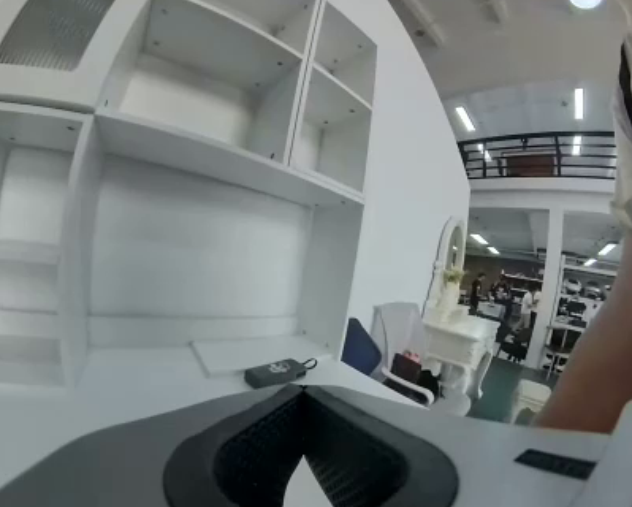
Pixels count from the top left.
Compare the depth of the point at (x=102, y=167) and the point at (x=349, y=224); which is closer to the camera? Reply in plain English.
It looks like the point at (x=102, y=167) is nearer.
The point at (x=474, y=390) farther than the point at (x=113, y=108) by (cm)? Reply in plain English.
The point at (x=474, y=390) is 146.7 cm farther back.
How distant is the point at (x=254, y=217) from the point at (x=488, y=160) (cm)? Reply in plain English.
That's roughly 482.3 cm.
Give the depth of the point at (x=488, y=160) relative to the camera. In cm, please. Reply in plain English.
378.3 cm or so.
